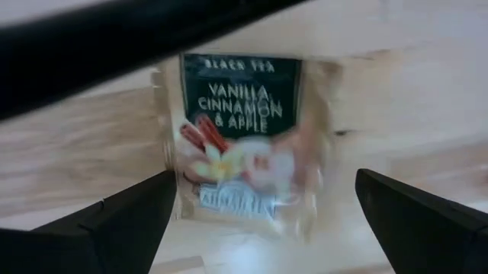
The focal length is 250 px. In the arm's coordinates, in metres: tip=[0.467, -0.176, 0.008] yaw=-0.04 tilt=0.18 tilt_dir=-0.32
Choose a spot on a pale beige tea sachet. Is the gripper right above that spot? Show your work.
Pale beige tea sachet: pixel (240, 137)
Where the gripper would land: (265, 177)
Error right in the image ≈ -0.012 m
Error up in the image ≈ 0.022 m
Image right, in the arm's axes = (cos(yaw), sin(yaw)) = (cos(-0.04), sin(-0.04)) = (0.999, -0.040)
Image up, in the arm's axes = (-sin(yaw), cos(yaw)) = (0.040, 0.999)
Move = error right × image right + error up × image up = -0.012 × (0.999, -0.040) + 0.022 × (0.040, 0.999) = (-0.011, 0.022) m
Goal = tip + move = (0.467, -0.176) + (-0.011, 0.022) = (0.456, -0.154) m
Distance to move = √((-0.011)² + 0.022²) = 0.025 m
Lined up (within 0.02 m)? 0.025 ≥ 0.02, so no
